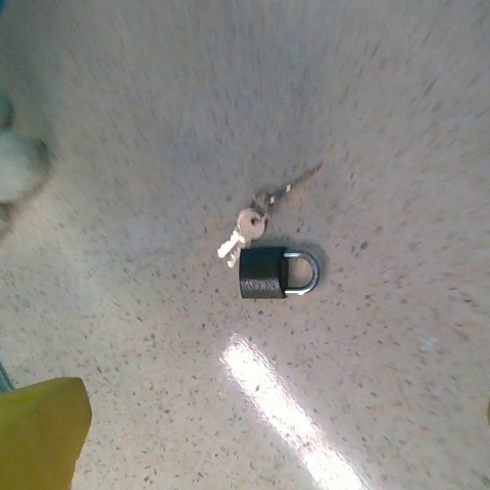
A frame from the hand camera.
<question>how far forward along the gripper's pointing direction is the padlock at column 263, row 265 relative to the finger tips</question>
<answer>About 14 cm</answer>
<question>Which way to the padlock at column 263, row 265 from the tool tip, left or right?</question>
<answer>Left</answer>
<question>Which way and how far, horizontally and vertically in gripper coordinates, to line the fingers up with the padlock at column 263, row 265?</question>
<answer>1 cm left and 4 cm down</answer>
